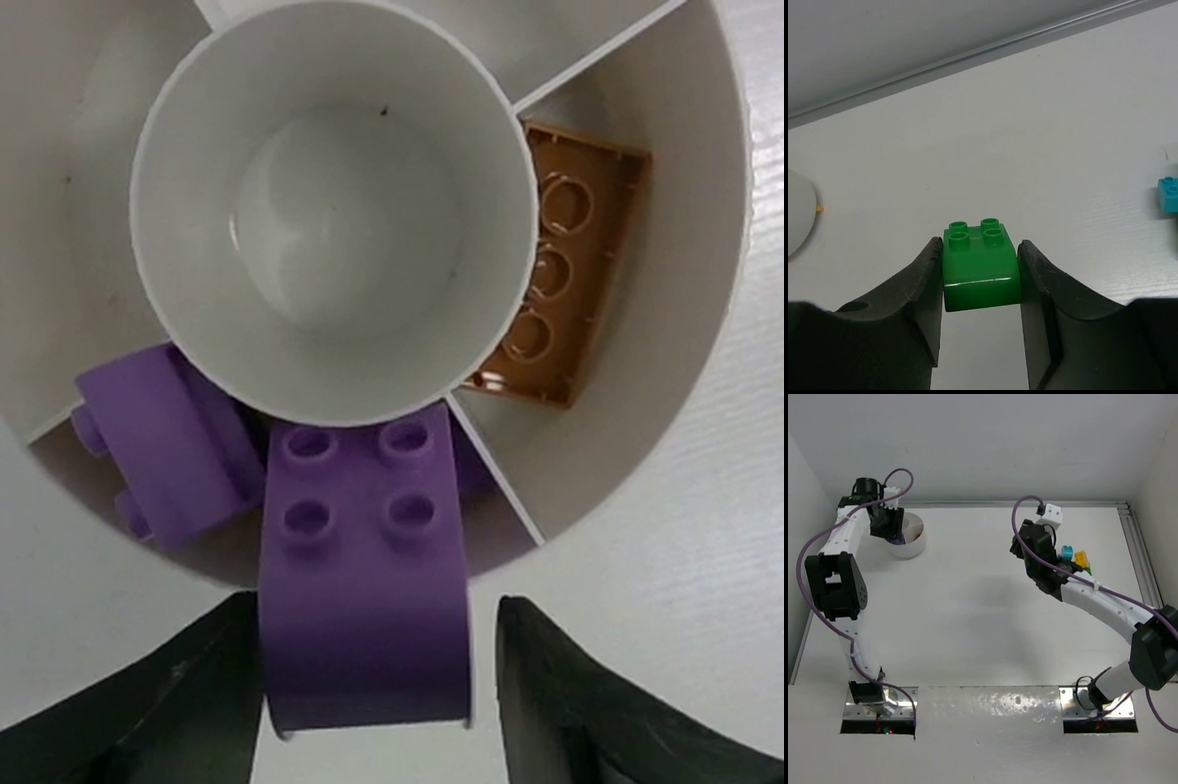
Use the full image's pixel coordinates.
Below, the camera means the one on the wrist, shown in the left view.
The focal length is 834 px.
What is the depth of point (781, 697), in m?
0.29
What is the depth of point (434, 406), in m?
0.15
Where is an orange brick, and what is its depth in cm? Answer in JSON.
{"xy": [572, 263], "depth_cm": 19.2}
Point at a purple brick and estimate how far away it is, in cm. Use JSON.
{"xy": [364, 572], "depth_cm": 12.9}
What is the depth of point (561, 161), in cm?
18.4
